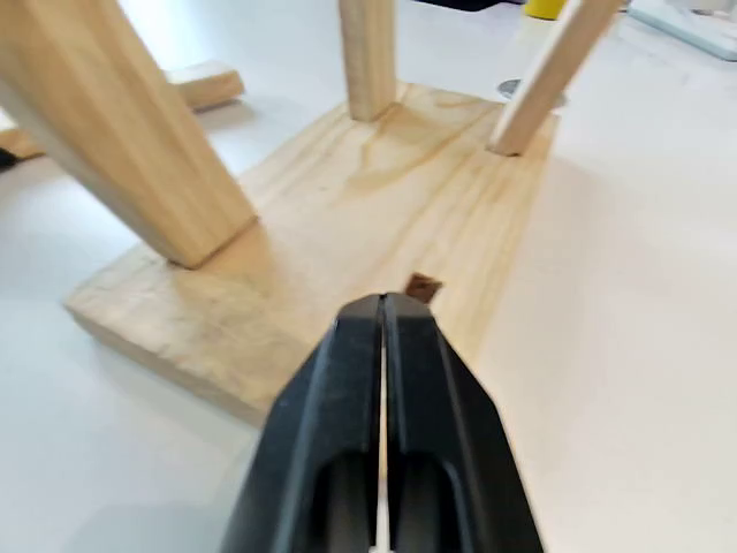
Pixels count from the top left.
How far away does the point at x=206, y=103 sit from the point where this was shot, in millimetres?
240 millimetres
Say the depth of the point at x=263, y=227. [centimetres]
14.8 centimetres
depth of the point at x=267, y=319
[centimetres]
11.8 centimetres
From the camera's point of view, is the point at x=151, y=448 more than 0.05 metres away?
yes
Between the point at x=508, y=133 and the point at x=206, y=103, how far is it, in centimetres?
19.9 centimetres
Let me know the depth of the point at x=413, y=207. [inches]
6.1 inches
